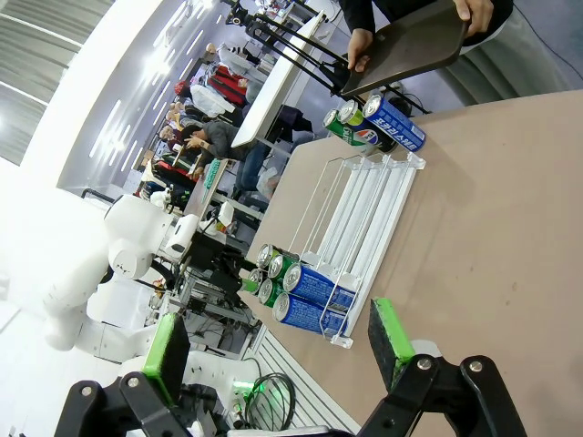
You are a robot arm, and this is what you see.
State how much farther from the camera the spot at (x=95, y=368) is than the rack at (x=364, y=197). In m, please. Reply in plain English.
=> Just about 2.40 meters.
does the spot at (x=126, y=410) sit further than 0.05 meters away from the lens
Return a boolean.
=> true
Compare the depth of the spot at (x=479, y=410) and the spot at (x=135, y=45). Which is farther? Reply in plain English.
=> The spot at (x=135, y=45), it's more distant.
the depth at the spot at (x=115, y=64) (m)? Reply in plain English.
=> 3.13 meters or so.
